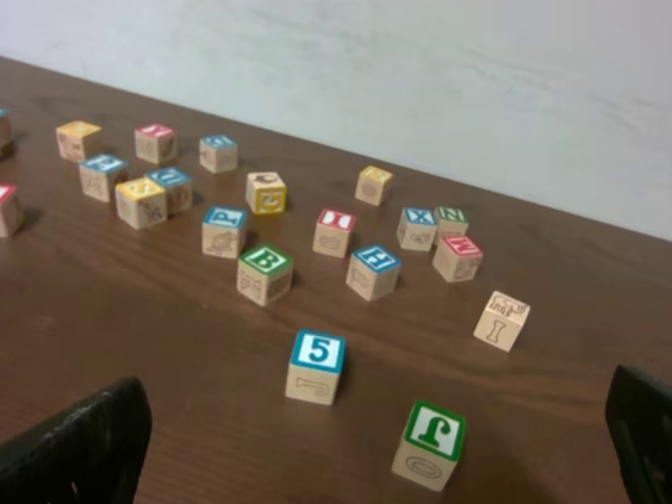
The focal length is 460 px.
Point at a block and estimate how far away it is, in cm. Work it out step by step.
Pixel: (430, 448)
Opposite edges: (402, 433), (458, 458)
Span in pixels = sqrt((458 - 402)^2 + (458 - 433)^2) = 61 px
True span: about 3.1 cm
Depth = focal length * true span / span in pixels = 460 * 3.1 / 61 = 23.4 cm
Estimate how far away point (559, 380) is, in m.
0.335
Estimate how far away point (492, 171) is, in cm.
58.7
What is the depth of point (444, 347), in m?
0.340
